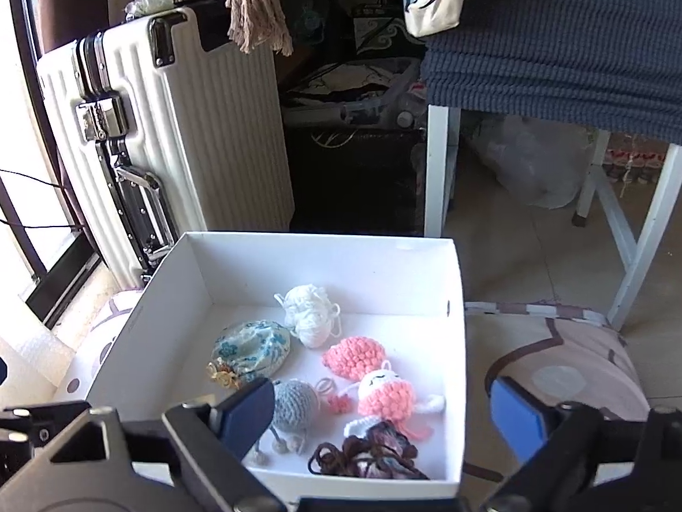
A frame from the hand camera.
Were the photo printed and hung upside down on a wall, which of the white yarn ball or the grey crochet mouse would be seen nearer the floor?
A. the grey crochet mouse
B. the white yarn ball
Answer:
B
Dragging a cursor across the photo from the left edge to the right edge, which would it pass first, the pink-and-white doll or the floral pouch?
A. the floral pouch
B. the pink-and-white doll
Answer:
A
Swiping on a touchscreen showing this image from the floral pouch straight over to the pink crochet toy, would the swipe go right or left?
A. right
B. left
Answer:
A
